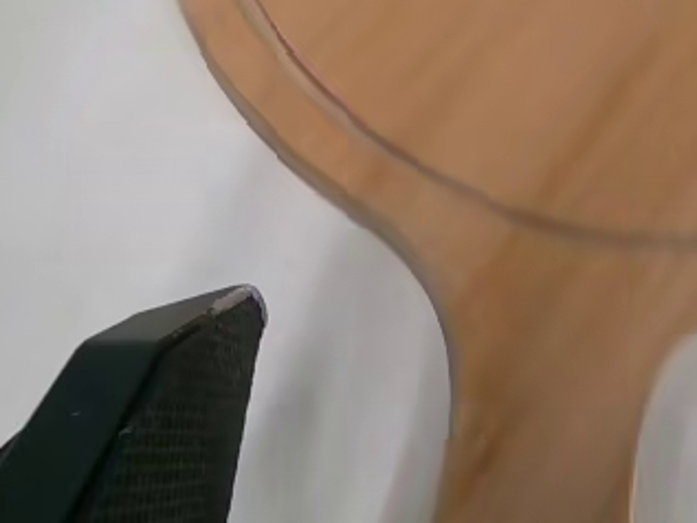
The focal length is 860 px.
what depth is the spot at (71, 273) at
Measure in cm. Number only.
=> 16
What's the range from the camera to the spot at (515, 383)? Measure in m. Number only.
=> 0.15
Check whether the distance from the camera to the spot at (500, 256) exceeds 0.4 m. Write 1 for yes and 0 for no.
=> 0
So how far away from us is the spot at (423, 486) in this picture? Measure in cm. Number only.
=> 14
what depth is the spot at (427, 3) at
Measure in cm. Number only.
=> 17
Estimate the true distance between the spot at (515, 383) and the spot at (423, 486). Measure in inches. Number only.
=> 1
